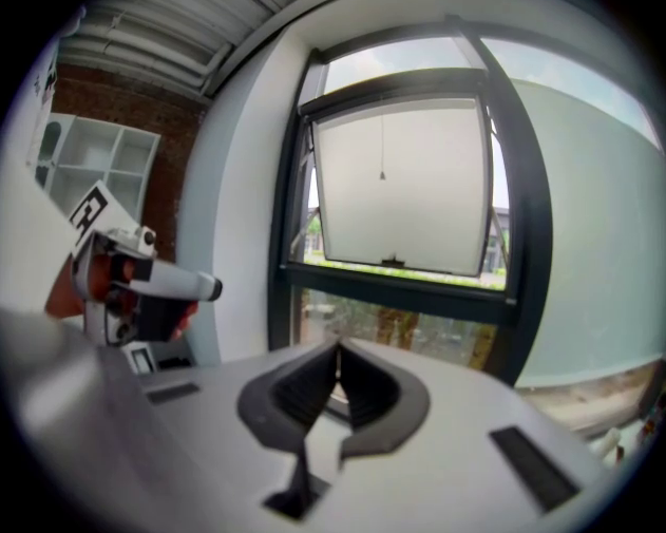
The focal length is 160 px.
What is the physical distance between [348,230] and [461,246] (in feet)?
1.827

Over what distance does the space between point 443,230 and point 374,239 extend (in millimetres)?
332

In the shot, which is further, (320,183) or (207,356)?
(320,183)

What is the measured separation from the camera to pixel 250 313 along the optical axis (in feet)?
2.088

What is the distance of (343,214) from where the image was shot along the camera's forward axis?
0.824 m

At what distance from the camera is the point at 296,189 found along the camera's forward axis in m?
0.657

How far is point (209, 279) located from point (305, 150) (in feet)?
2.709

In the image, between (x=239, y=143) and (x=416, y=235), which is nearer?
(x=239, y=143)

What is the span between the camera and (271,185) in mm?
645

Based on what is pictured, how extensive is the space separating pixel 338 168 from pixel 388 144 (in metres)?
0.278

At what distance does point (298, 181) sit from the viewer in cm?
66.5

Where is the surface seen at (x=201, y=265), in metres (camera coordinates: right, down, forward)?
(-0.509, -0.001, 0.515)

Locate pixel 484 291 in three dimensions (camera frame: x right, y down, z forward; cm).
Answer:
(40.9, 7.1, 32.6)

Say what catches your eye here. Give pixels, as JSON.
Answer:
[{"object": "red brick wall", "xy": [134, 103]}]

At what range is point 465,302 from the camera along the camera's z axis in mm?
351

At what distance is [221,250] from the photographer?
497 mm

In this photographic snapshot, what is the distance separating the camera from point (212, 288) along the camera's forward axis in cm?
11.8

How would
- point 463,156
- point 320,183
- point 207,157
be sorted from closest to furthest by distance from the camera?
point 463,156
point 207,157
point 320,183
